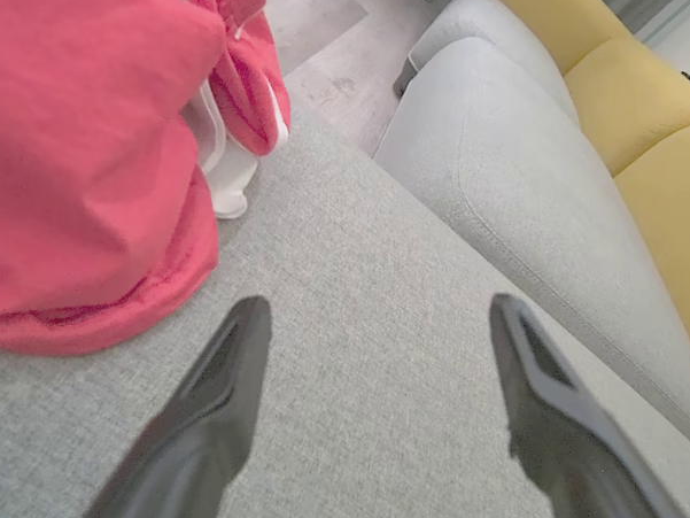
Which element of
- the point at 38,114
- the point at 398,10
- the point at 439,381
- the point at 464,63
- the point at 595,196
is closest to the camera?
the point at 38,114

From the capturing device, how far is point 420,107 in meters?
1.066

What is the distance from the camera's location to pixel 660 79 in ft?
5.960

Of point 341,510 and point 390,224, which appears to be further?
point 390,224

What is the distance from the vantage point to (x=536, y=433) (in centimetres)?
7.9

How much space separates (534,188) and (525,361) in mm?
723

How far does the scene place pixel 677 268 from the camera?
44.73 inches

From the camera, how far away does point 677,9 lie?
117.34 inches

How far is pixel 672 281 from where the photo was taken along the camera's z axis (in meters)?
1.117

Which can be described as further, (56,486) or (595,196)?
(595,196)

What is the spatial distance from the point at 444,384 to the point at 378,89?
62.54 inches

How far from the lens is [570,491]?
0.233ft

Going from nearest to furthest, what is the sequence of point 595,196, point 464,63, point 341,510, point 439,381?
point 341,510, point 439,381, point 595,196, point 464,63

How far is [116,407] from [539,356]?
0.135 m

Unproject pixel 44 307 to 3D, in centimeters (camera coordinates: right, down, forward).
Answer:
(-8.3, 1.3, 15.9)

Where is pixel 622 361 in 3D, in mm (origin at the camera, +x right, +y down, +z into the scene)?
(351, 129, 685)

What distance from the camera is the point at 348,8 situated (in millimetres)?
2079

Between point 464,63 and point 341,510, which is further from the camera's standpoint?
point 464,63

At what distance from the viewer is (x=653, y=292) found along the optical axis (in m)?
0.881

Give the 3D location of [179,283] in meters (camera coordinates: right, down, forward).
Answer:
(-0.057, 0.009, 0.199)

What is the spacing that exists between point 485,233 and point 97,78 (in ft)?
1.775

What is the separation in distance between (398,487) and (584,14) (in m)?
2.810
